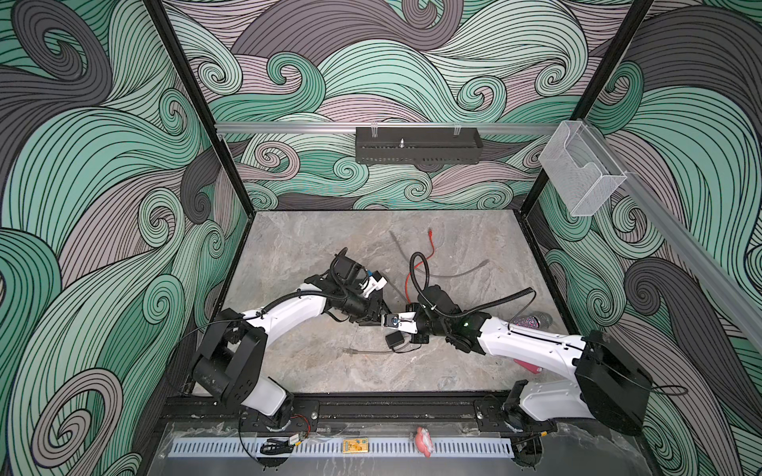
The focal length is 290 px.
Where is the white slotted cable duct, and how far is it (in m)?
(181, 447), 0.707 m
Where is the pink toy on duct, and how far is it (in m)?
(424, 441), 0.668 m
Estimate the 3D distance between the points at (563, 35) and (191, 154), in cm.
113.5
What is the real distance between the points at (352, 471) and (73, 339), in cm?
64.0
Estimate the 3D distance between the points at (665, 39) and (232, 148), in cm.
128.2
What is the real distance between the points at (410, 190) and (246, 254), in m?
0.703
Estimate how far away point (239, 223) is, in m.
1.204
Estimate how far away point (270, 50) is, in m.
0.825
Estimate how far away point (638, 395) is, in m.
0.429
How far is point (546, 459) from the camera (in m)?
0.701
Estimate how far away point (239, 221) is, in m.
1.203
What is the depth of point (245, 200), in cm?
122.4
